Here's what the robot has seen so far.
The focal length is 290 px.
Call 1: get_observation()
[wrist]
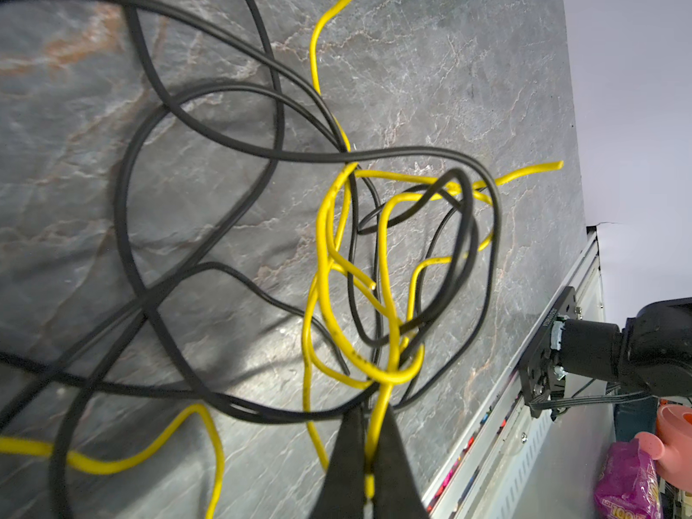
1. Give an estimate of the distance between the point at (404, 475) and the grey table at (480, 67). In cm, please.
Straight line: 30.3 cm.
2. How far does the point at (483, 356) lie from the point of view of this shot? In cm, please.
I'd estimate 25.4 cm.
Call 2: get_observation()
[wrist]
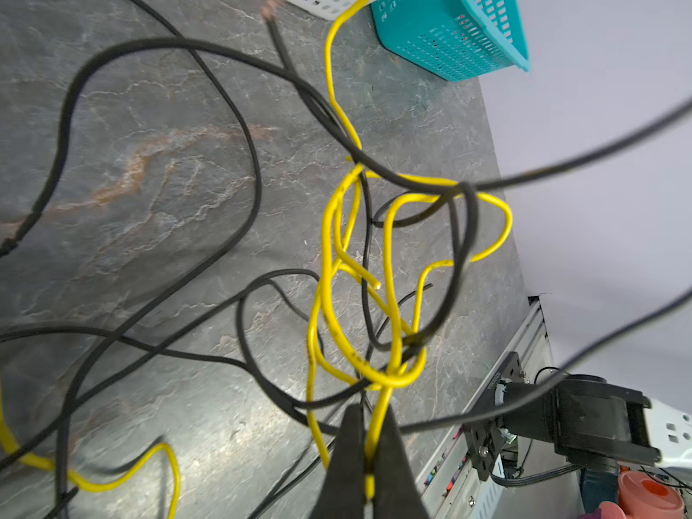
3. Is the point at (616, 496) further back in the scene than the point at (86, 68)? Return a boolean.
True
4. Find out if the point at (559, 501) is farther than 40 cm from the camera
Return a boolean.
True
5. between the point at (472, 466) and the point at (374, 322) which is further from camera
The point at (472, 466).
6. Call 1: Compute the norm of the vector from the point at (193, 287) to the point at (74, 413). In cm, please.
Estimated: 4.7 cm.
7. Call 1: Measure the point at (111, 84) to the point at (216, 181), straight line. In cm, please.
Around 4.1 cm, point to point.
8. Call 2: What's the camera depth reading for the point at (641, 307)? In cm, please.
Maybe 51.3 cm.
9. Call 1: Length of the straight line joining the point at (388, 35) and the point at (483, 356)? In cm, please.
Approximately 24.5 cm.
